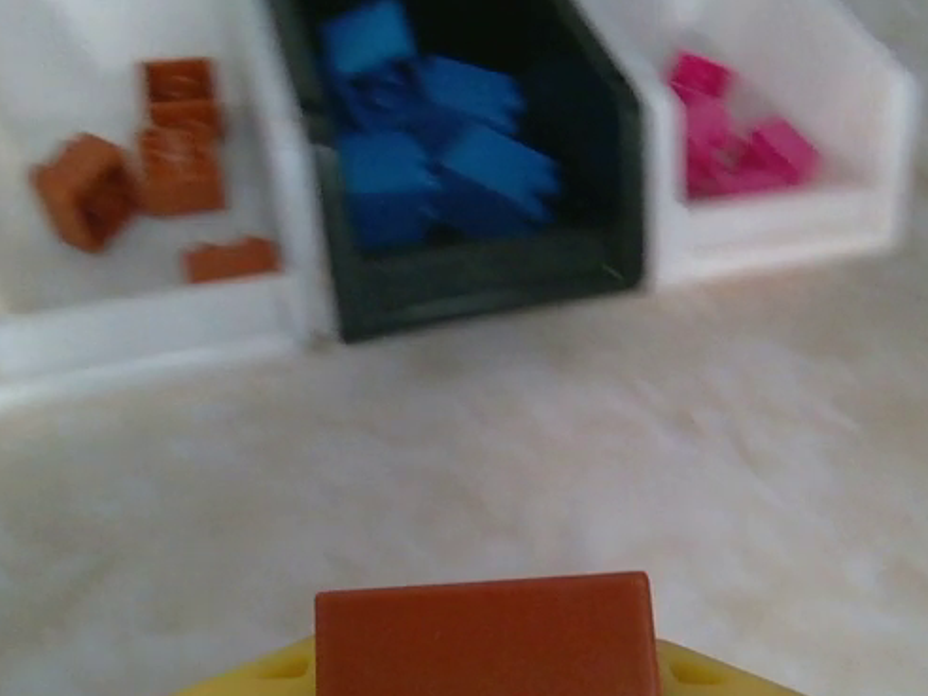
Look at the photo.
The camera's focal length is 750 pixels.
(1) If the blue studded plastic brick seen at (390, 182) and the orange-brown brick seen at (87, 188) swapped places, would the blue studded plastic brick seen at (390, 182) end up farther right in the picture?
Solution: No
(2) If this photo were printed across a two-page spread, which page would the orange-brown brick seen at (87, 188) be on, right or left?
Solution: Left
